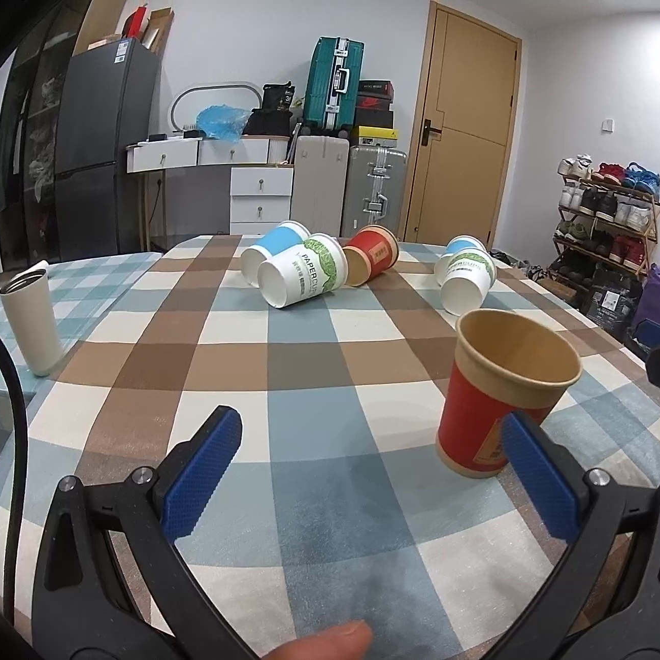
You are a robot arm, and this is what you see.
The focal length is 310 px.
The green-print white cup seen at 309,269 is roughly 0.06 meters across.
A ruler laid along the green-print white cup seen at 309,269 would read about 0.10 meters.
The z-distance from the camera to the red paper cup seen at 504,349 is 0.18 meters.
From where the picture was taken, the green-print white cup seen at 309,269 is about 0.32 meters away.
The distance separating the green-print white cup seen at 309,269 and the red paper cup seen at 504,349 is roughly 0.22 meters.
